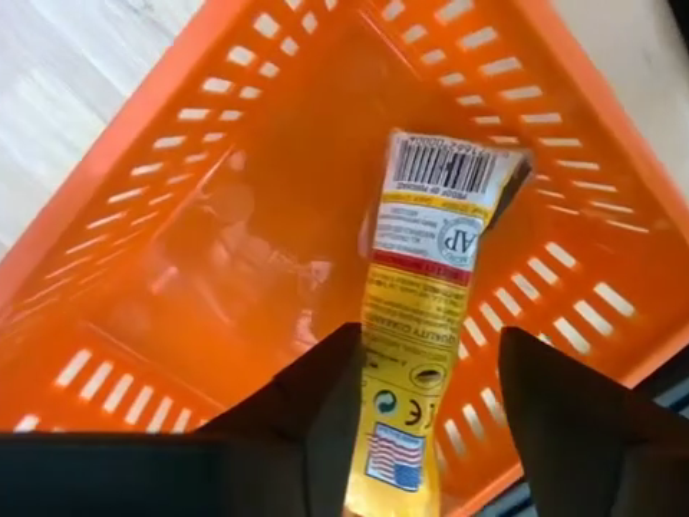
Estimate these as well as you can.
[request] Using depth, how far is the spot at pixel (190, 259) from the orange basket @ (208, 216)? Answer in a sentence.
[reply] Measured in 3D, the distance from the spot at pixel (190, 259) to the orange basket @ (208, 216) is 0.6 in.
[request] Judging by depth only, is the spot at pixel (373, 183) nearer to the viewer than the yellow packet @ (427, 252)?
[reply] Nope.
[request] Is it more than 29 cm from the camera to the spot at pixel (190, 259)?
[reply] Nope.
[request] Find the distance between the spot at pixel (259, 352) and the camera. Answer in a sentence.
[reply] The spot at pixel (259, 352) sits 6.8 in from the camera.
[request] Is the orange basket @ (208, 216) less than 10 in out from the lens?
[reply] Yep.
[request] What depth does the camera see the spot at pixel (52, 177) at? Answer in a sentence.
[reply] The camera sees the spot at pixel (52, 177) at a depth of 5.8 in.
